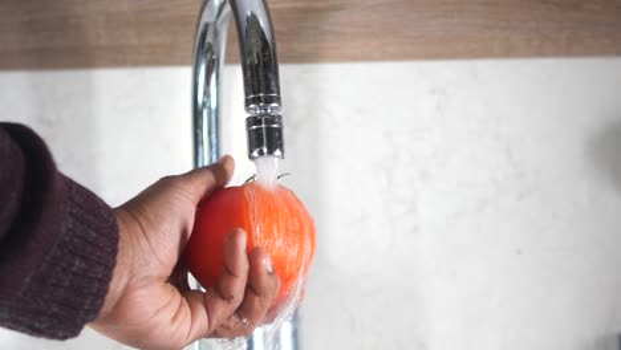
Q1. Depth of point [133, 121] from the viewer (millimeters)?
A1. 827mm.

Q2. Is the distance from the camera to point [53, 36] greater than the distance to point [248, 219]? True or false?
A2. True.

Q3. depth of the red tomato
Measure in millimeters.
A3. 589mm.

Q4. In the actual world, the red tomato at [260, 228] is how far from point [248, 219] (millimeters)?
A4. 10mm.

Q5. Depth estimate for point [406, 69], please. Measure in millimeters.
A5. 844mm.

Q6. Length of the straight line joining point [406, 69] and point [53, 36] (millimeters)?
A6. 313mm.

